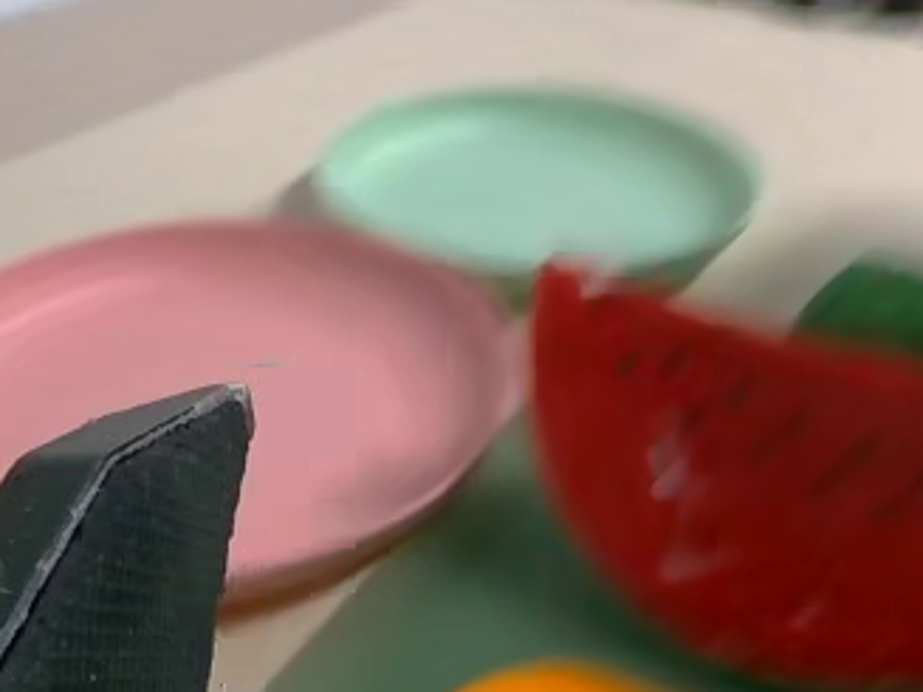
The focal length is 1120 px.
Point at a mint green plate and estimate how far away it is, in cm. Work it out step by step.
Location: (501, 179)
Endpoints: (317, 190), (757, 190)
Span in pixels = 757 - 317 = 440 px
Physical span ≈ 18.8 cm
Depth = focal length * physical span / span in pixels = 1120 * 18.8 / 440 = 47.9 cm
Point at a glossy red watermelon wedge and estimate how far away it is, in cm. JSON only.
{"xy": [822, 512], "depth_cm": 25.1}
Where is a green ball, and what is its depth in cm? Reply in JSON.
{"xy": [884, 306], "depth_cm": 33.1}
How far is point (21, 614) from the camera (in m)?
0.063
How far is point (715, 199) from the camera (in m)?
0.499
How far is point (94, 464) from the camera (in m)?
0.075
